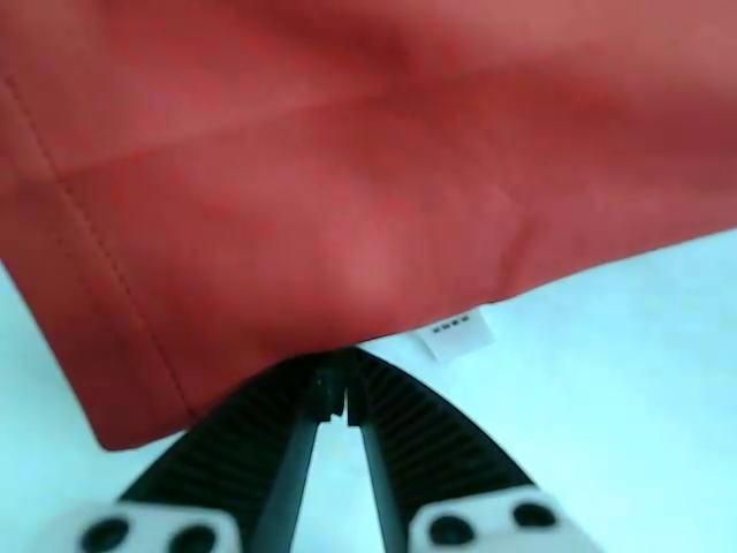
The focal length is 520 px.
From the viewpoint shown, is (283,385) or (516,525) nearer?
(516,525)

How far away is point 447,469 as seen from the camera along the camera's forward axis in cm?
8.9

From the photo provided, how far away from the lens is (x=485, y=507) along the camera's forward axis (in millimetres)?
77

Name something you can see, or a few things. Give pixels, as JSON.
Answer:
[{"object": "small white tag", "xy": [456, 332]}]

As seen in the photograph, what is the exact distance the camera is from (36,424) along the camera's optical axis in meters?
0.123

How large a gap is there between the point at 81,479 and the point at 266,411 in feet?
0.198

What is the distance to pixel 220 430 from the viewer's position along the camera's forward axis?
0.322ft

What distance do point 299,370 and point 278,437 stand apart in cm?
2.4

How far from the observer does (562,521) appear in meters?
0.075

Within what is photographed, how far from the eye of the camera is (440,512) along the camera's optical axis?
75 mm

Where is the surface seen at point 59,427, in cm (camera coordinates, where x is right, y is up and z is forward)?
(-7.3, -3.6, 12.3)

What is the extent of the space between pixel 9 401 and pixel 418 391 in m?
0.094

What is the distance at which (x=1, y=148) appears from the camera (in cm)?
9.9

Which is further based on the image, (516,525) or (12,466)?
(12,466)

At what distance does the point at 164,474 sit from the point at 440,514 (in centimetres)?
4.6

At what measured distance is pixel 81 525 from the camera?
0.071 m

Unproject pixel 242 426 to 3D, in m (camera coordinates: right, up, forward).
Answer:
(-0.024, -0.029, 0.100)
